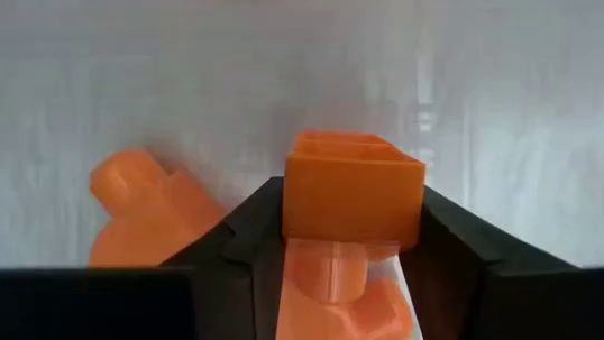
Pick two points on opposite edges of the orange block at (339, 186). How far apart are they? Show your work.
True size ≈ 3.1 cm
Opposite edges: (285, 181), (423, 196)
Size in the image = √((423 − 285)² + (196 − 181)²) = 139 px
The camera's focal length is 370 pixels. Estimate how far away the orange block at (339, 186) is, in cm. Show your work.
Distance = focal length × true size ÷ size in the image = 370 × 3.1 ÷ 139 = 8.3 cm
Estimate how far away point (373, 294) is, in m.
0.139
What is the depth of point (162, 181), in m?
0.149
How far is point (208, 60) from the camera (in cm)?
16.2
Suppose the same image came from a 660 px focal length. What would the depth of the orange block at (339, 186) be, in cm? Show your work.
Distance = focal length × true size ÷ size in the image = 660 × 3.1 ÷ 139 = 14.7 cm
